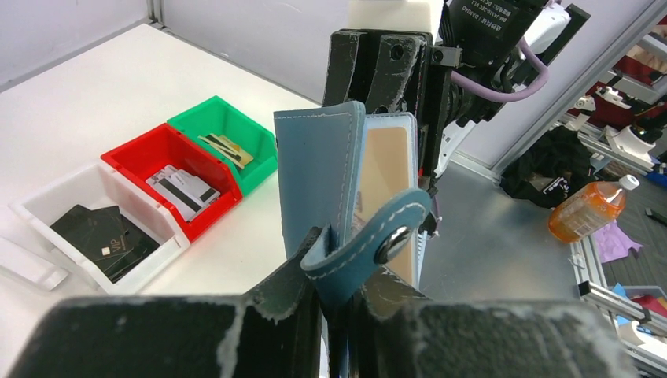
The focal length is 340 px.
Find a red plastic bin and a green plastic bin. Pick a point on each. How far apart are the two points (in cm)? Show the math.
Red plastic bin: at (163, 147), depth ~ 59.3 cm
Green plastic bin: at (214, 117), depth ~ 66.4 cm
Offset in the image plane ~ 9.3 cm
Depth offset = 66.4 - 59.3 = 7.1 cm
Distance = sqrt(offset in the image plane**2 + depth offset**2) = sqrt(9.3**2 + 7.1**2) = 11.7 cm
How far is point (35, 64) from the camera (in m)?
0.67
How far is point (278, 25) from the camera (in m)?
0.84
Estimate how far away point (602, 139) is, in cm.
128.9
